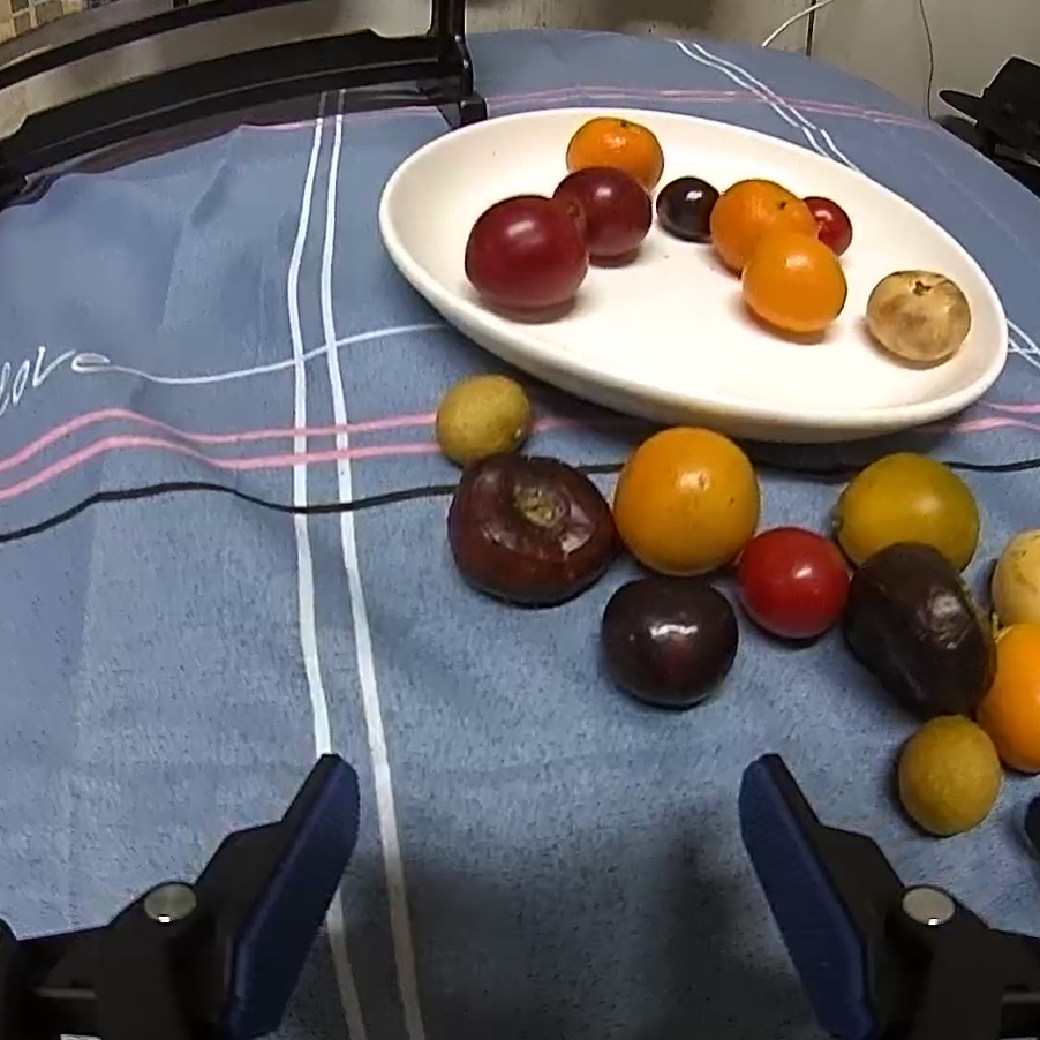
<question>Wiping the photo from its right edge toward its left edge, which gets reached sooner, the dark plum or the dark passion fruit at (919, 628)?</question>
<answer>the dark passion fruit</answer>
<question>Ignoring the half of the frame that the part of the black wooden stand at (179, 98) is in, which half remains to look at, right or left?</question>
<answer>right</answer>
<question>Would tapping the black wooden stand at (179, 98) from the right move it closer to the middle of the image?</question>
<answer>no</answer>
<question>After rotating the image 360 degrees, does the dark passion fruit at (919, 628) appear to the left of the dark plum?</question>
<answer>no</answer>
